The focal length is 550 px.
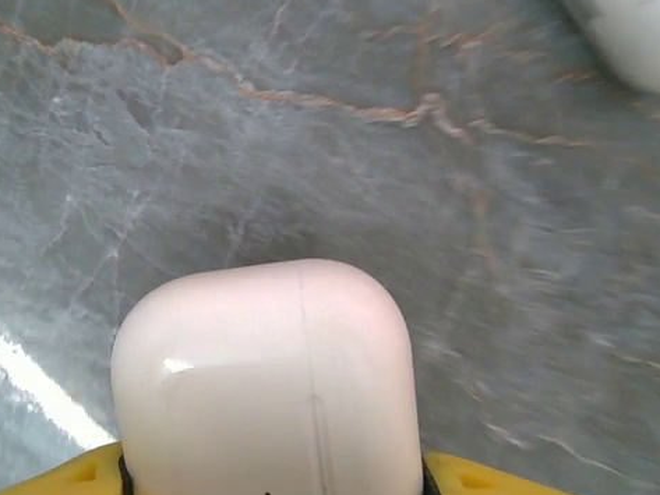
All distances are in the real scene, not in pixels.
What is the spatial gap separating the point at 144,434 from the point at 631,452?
0.12 m

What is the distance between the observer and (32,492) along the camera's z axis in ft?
0.23

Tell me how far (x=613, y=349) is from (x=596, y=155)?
0.148 feet

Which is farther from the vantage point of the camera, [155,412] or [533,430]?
[533,430]

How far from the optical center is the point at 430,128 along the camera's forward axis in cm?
12.4

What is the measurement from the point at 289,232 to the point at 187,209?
0.02 m

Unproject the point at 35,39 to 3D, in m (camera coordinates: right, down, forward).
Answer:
(-0.061, -0.043, 0.111)

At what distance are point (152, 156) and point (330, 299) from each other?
2.45 inches

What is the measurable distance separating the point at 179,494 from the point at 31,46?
0.10 meters

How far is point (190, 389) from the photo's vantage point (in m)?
0.07

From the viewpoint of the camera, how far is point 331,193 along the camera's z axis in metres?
0.12

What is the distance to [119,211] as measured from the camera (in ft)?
0.37

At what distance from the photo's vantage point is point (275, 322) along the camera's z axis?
0.07 meters

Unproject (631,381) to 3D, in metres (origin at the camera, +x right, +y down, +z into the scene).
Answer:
(0.071, 0.032, 0.132)

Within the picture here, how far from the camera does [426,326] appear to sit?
0.12 m

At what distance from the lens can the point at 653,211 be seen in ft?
0.43

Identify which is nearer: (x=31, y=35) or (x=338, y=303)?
(x=338, y=303)

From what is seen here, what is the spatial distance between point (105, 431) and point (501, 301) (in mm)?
93

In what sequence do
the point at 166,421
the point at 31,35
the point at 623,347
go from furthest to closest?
1. the point at 623,347
2. the point at 31,35
3. the point at 166,421

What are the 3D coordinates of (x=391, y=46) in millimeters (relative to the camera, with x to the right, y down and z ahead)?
(13, -44, 122)

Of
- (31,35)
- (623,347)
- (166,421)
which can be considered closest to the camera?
(166,421)

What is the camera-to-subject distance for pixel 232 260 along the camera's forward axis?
0.12 meters
